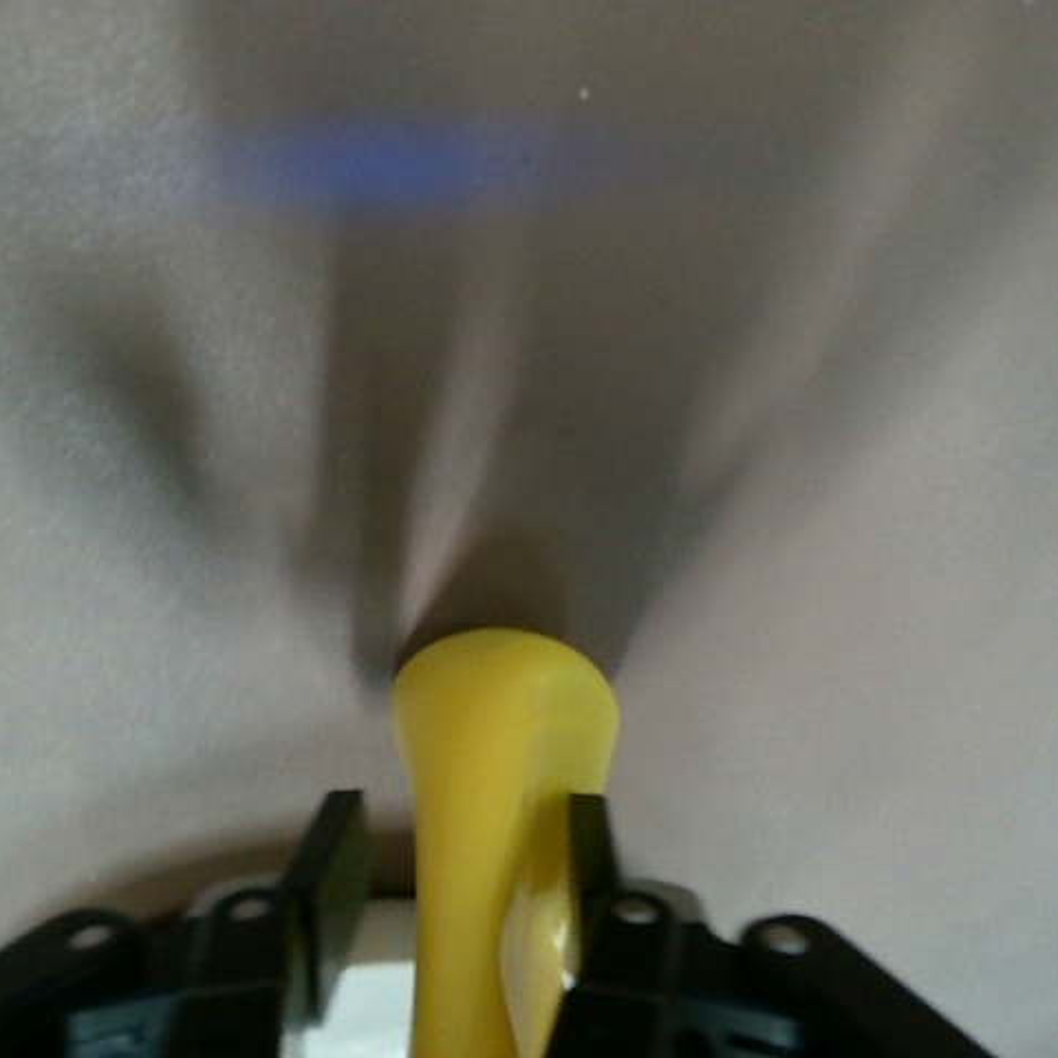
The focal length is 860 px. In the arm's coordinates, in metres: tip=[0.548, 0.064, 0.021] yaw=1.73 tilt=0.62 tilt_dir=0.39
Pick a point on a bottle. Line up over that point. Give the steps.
Bottle: at (490, 860)
Going straight down, the gripper lands at: (454, 722)
Gap right in the picture: about 0.003 m
Gap up in the picture: about 0.017 m, ignoring height (the point only appears below the landing spot because of the viewpoint)
Picture right, in the arm's axes = (cos(yaw), sin(yaw)) = (cos(1.73), sin(1.73)) = (-0.159, 0.987)
Picture up, in the arm's axes = (-sin(yaw), cos(yaw)) = (-0.987, -0.159)
Move = gap right * picture right + gap up * picture up = 0.003 * (-0.159, 0.987) + 0.017 * (-0.987, -0.159) = (-0.017, 0.000) m
New position = tip + move = (0.548, 0.064) + (-0.017, 0.000) = (0.531, 0.064) m
Length of the move = sqrt((-0.017)^2 + 0.000^2) = 0.017 m
Lined up to begin with (within 0.02 m)? 0.017 < 0.02, so yes
